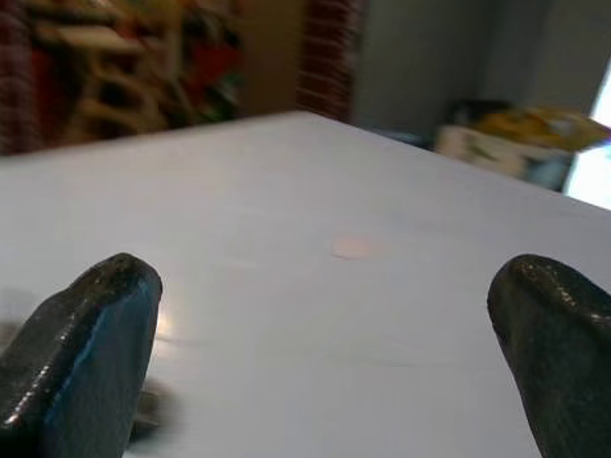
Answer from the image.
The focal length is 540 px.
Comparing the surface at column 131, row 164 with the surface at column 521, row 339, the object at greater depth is the surface at column 131, row 164.
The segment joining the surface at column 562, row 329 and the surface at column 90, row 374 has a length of 2.6 inches.
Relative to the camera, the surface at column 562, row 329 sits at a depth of 3.1 inches.
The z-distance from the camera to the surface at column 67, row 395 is 2.4 inches.
